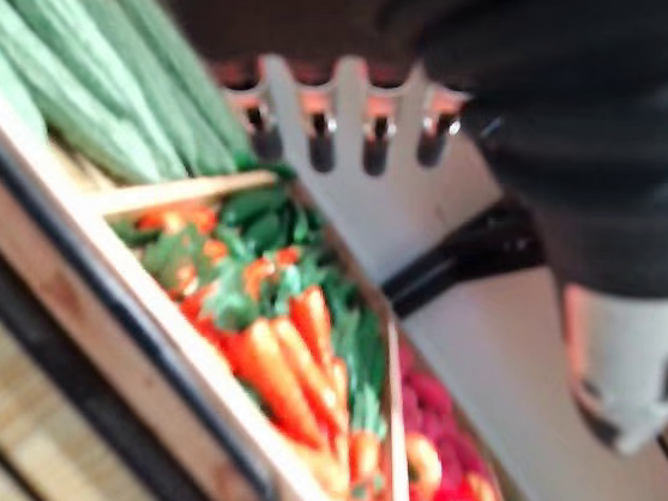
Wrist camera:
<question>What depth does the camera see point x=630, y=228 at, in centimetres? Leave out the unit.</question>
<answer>7.7</answer>
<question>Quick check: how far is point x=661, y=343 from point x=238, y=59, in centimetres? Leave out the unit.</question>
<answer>14.2</answer>
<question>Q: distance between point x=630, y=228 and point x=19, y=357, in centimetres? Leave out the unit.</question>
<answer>26.5</answer>
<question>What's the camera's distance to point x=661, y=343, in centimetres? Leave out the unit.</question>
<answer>10.4</answer>
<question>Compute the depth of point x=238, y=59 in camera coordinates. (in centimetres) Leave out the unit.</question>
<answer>8.6</answer>
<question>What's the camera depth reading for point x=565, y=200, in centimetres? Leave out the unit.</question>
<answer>7.9</answer>
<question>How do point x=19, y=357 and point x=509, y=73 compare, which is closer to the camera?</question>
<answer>point x=509, y=73</answer>
